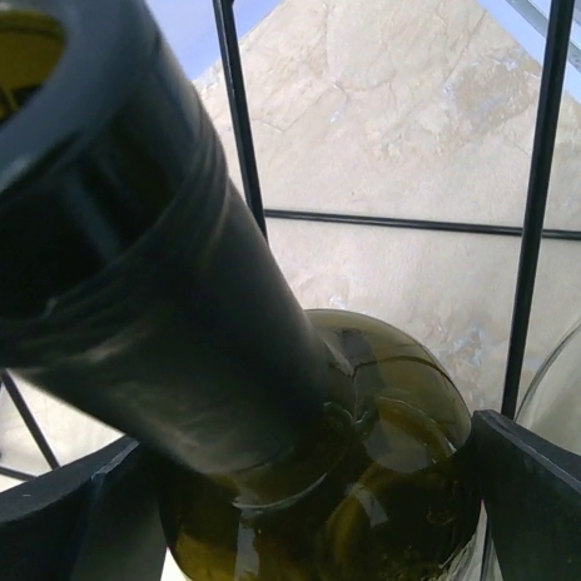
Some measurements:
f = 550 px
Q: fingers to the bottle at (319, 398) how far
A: approx. 2.2 in
